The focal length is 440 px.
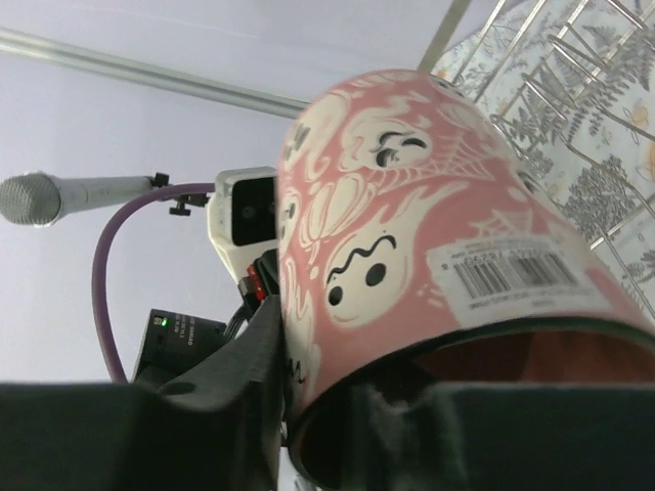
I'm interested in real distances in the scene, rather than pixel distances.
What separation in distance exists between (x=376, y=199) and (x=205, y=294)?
774mm

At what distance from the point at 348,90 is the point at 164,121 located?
0.745 meters

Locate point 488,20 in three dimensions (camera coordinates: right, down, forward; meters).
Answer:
(0.176, -0.246, 0.489)

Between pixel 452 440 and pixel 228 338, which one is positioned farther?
pixel 228 338

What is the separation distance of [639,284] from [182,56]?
68.4 cm

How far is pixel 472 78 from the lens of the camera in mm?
514

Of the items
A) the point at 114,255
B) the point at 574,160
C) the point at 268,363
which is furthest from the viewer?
the point at 114,255

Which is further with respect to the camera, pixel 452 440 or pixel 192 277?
pixel 192 277

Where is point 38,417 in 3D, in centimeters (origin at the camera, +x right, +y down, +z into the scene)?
(-2.1, 1.3, 3.1)

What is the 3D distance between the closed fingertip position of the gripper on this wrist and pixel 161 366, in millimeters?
162

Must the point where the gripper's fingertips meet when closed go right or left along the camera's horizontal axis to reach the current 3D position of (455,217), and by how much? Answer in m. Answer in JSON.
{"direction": "right", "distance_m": 0.032}

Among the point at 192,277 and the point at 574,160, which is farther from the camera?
the point at 192,277

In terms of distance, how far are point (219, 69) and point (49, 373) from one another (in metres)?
0.604

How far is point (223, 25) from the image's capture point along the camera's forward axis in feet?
1.899

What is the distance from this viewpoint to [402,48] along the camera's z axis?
0.587m

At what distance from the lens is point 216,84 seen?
798mm

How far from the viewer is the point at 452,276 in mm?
84

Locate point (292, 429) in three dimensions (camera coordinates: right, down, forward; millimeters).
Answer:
(-8, 39, 94)

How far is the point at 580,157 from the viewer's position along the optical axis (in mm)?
349

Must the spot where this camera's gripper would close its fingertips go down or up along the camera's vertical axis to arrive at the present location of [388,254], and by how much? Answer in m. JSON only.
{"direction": "up", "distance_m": 0.018}

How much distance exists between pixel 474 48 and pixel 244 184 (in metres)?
0.380

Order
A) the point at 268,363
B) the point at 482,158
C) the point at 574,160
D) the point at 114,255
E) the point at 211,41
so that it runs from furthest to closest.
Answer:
the point at 114,255 > the point at 211,41 > the point at 574,160 > the point at 482,158 > the point at 268,363

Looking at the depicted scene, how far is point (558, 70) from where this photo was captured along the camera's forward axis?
391mm

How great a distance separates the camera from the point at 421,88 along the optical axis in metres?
0.136

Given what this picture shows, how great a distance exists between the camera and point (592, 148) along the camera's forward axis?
344 mm

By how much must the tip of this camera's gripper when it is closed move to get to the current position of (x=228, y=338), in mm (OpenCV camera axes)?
(-61, 42, 144)

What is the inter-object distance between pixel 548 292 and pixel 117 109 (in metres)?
0.845
